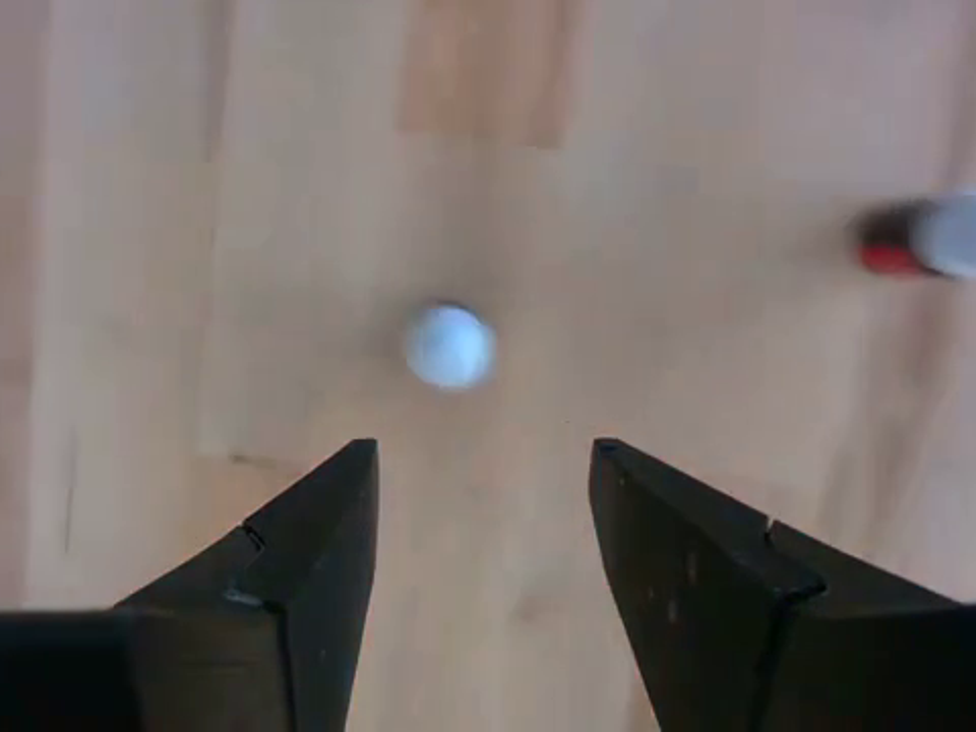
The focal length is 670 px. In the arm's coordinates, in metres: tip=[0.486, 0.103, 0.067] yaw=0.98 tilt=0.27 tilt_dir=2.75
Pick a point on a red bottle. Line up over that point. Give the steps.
Red bottle: pixel (966, 232)
Spot straight below the gripper: (490, 405)
Error right in the picture ≈ 0.099 m
Error up in the picture ≈ 0.042 m
Picture right, in the arm's axes = (cos(yaw), sin(yaw)) = (cos(0.98), sin(0.98)) = (0.557, 0.830)
Picture up, in the arm's axes = (-sin(yaw), cos(yaw)) = (-0.830, 0.557)
Move = error right × picture right + error up × picture up = 0.099 × (0.557, 0.830) + 0.042 × (-0.830, 0.557) = (0.020, 0.106) m
New position = tip + move = (0.486, 0.103) + (0.020, 0.106) = (0.506, 0.209) m
Length of the move = √(0.020² + 0.106²) = 0.108 m
Lined up already (within 0.02 m)? 0.108 ≥ 0.02, so no
